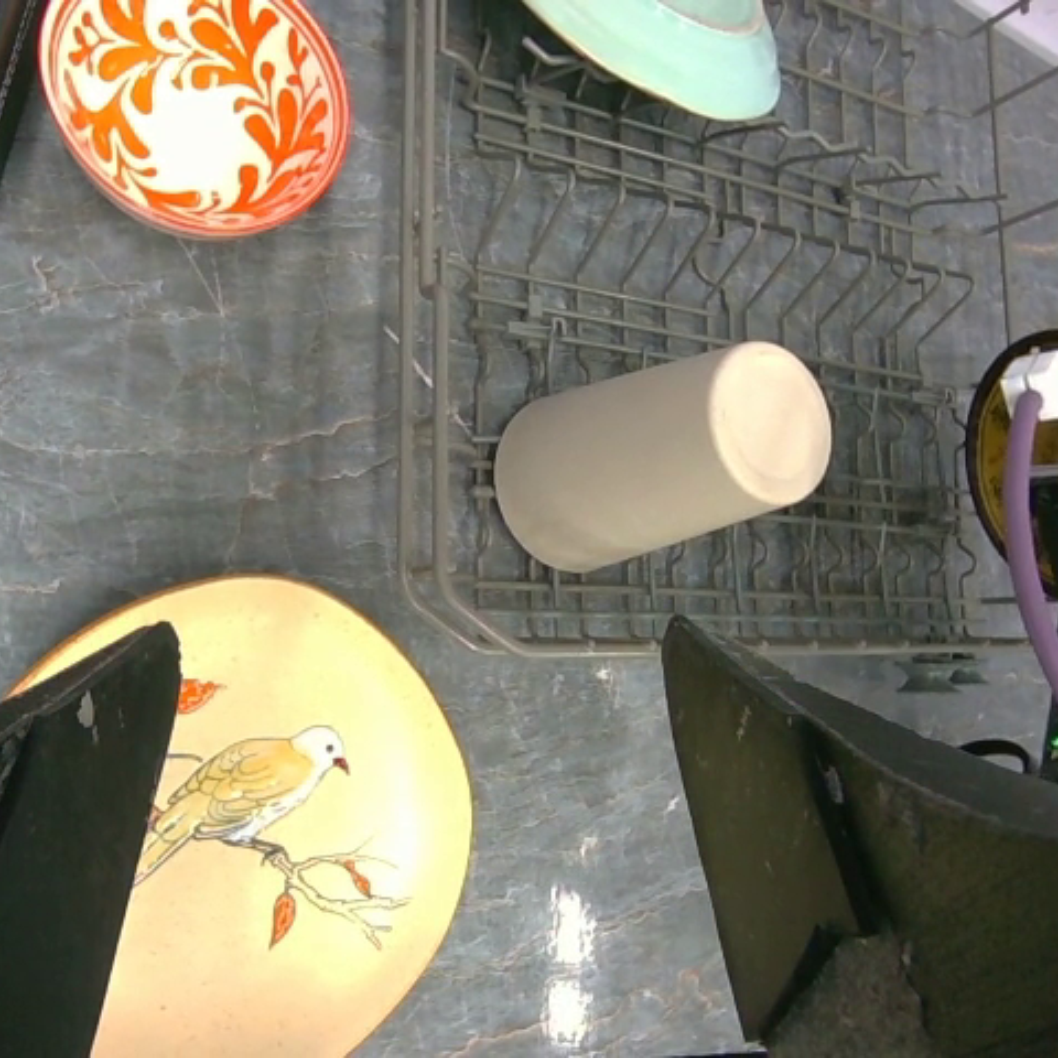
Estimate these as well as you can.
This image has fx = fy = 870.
Suppose a robot drags the bird plate located at (307, 849) a little to the left. Relative to the image, is that away from the centre or toward the centre?
away from the centre
If this photo were flipped top to bottom, which half would the part of the bird plate located at (307, 849) appear in, right or left?
left
